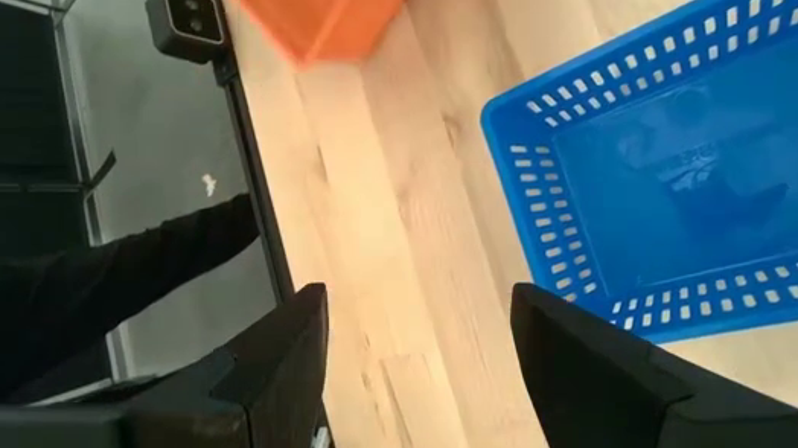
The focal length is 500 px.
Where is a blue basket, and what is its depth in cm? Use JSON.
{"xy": [679, 147], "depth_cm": 22.5}
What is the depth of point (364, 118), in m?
0.32
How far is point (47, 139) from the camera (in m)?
1.92
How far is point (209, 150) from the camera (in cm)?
158.7
